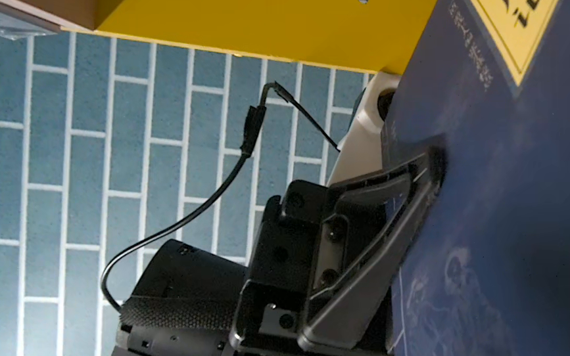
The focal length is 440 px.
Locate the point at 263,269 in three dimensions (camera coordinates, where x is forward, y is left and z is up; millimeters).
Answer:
(183, 6, -33)

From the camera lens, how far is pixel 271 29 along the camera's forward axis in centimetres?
24.5

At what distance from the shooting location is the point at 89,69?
589mm

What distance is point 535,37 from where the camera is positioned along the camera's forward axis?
0.08 m

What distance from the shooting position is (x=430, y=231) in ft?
0.40

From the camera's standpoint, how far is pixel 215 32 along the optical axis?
249 mm

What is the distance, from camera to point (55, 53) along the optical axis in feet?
1.94

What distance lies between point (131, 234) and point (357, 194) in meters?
0.50

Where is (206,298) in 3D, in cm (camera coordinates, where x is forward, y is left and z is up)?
(24.1, 3.4, -5.5)

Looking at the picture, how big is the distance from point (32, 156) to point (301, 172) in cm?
29.6

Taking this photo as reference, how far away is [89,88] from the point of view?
0.59 m

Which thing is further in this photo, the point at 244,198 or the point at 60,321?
the point at 60,321

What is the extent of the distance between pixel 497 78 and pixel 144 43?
1.748ft

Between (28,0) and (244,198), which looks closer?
(28,0)

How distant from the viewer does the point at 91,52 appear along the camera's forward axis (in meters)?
0.59

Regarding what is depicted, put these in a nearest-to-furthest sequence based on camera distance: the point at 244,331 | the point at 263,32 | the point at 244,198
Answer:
1. the point at 244,331
2. the point at 263,32
3. the point at 244,198

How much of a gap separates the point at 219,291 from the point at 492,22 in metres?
0.18

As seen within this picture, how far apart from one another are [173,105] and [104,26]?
0.33m

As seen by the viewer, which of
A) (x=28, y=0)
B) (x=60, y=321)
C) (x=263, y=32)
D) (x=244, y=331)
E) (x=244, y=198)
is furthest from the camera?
(x=60, y=321)

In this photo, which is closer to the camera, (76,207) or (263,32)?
(263,32)

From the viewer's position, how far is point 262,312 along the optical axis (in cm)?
17.7

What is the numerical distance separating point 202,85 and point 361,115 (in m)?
0.38

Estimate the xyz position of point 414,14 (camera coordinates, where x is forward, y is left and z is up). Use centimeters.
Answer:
(23.4, -7.1, 8.5)
